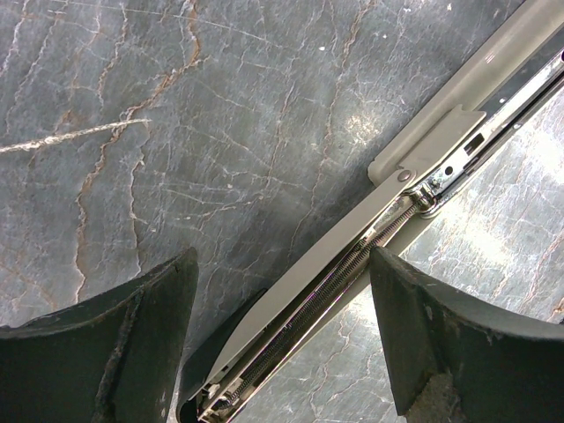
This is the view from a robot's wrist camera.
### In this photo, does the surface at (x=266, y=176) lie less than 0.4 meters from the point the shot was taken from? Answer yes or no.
Yes

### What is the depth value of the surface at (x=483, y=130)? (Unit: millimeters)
It's about 142 millimeters away.

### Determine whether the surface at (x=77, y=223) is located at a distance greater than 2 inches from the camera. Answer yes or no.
Yes

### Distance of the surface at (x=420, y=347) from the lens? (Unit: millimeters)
92 millimeters, roughly.

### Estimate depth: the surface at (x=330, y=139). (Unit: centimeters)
Looks like 15.5 centimeters.

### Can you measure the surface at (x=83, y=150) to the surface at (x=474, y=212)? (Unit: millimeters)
About 192 millimeters, straight-line.

